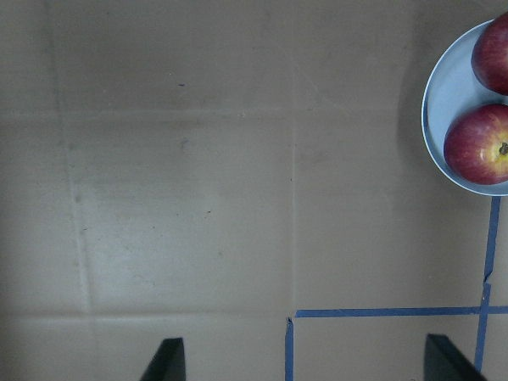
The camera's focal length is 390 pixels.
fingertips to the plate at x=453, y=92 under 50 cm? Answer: Yes.
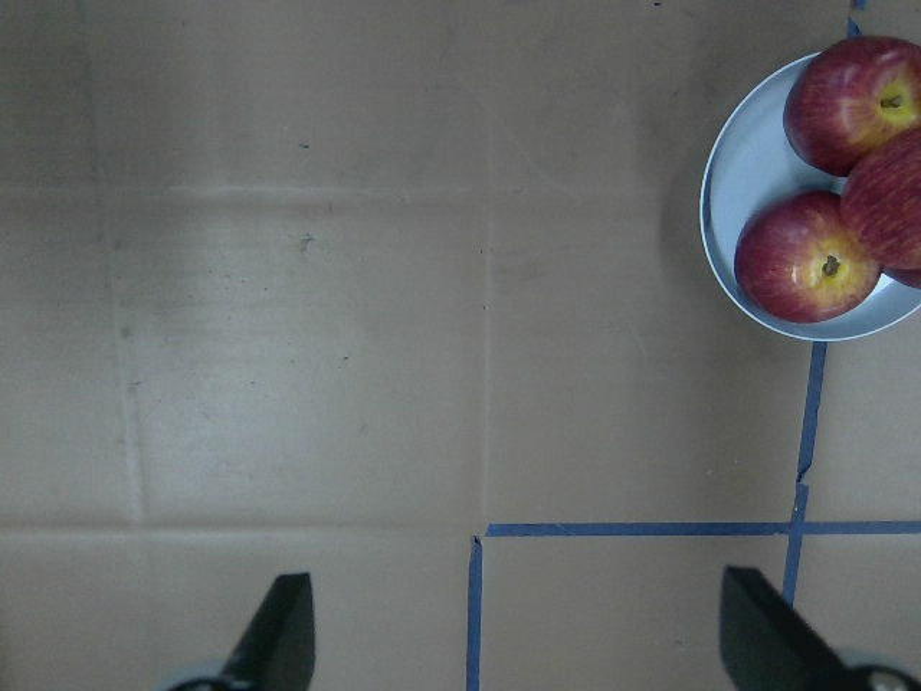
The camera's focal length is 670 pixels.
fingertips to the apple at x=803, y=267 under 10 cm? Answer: No.
